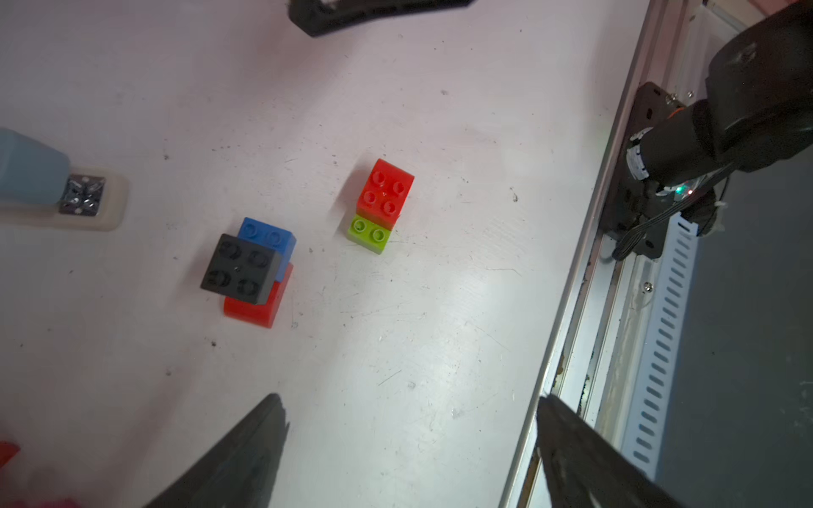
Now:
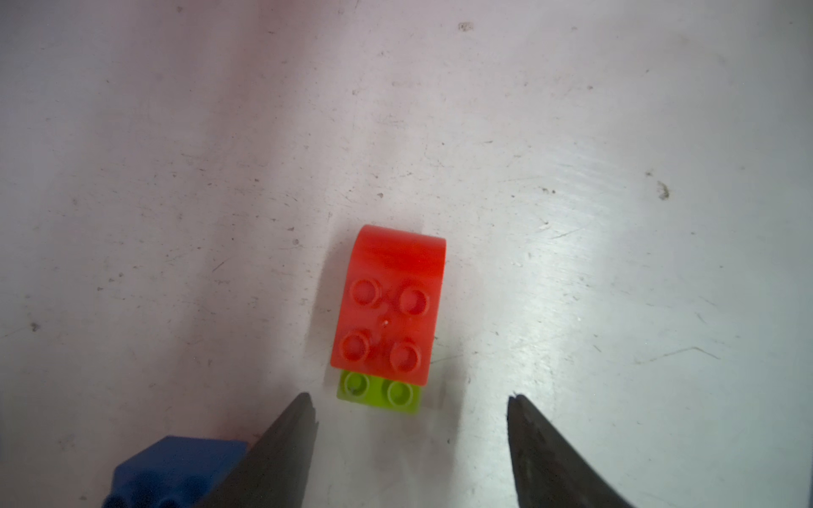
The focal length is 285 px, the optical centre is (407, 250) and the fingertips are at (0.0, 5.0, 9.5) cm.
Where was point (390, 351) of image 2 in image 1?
[384, 204]
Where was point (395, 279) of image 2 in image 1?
[391, 178]
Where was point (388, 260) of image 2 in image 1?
[389, 171]
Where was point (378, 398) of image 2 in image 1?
[367, 236]
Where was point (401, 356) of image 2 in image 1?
[387, 211]
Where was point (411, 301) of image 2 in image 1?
[397, 187]
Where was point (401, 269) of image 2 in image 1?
[394, 175]
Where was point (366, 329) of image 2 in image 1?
[375, 196]
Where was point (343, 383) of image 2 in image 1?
[353, 225]
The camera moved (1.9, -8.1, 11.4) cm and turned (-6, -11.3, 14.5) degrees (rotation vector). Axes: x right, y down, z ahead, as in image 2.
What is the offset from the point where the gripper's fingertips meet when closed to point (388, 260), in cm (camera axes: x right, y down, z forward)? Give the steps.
In image 1: (389, 171)
Lens distortion: small, but non-square pixels can throw off triangulation
Estimated depth ~ 9.7 cm
Right of the camera = (x - centre x) * depth / focal length = (388 - 407) * 9.7 / 285 = -0.6 cm
Down from the camera = (y - centre y) * depth / focal length = (260 - 250) * 9.7 / 285 = 0.3 cm
From the fingertips = (right, down, depth) - fingertips = (-0.6, 0.3, 9.7) - (0.0, 5.0, 9.5) = (-0.6, -4.7, 0.2) cm
Is that point where the fingertips would close? no
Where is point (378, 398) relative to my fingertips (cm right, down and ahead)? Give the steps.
In image 1: (367, 236)
Lens distortion: small
With the camera's turn undone = (367, 236) rotated by (6, 11.3, -14.5) degrees = (417, 210)
Disparity in y = 210 - 398 = -188 px
Pixels from centre = 210 - 250 = -40 px
Depth = (focal length * move down - pixels from centre * move ahead) / disparity = (285 * (-8.1) - (-40) * 11.4) / (-188) = (-2308.5 - (-456)) / (-188) = -1852.5 / (-188) = 9.9 cm
Right of the camera ~ -1.0 cm
Down from the camera ~ 4.8 cm
From the fingertips = (right, down, depth) - fingertips = (-1.0, 4.8, 9.9) - (0.0, 5.0, 9.5) = (-1.0, -0.2, 0.4) cm
Is that point where the fingertips would close? yes
